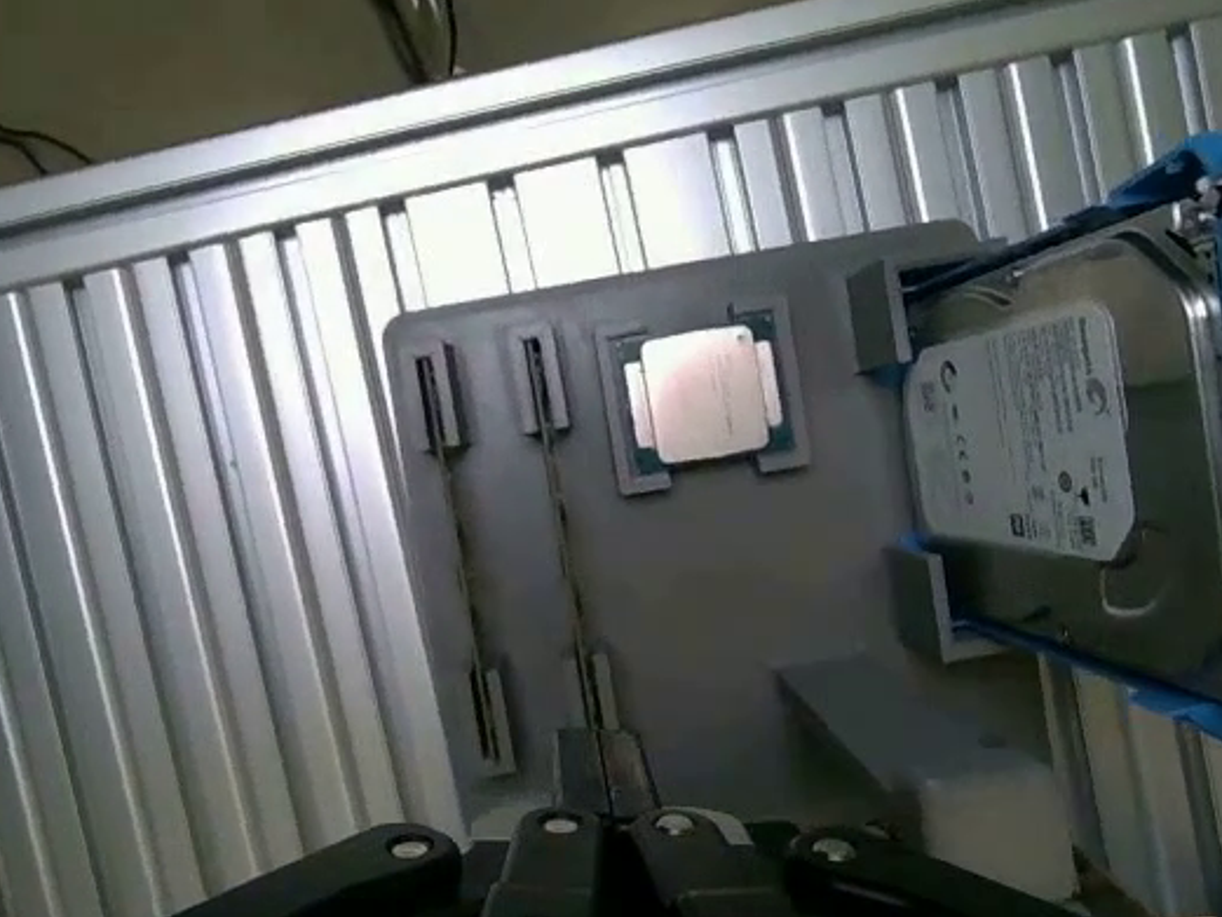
### If this photo were flipped top to bottom, would the square silver processor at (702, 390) appear to the left or right of the hard drive?
Left.

### To push the square silver processor away from the hard drive, should I put my hand on the right or left side of the square silver processor, as seen from the camera?
Right.

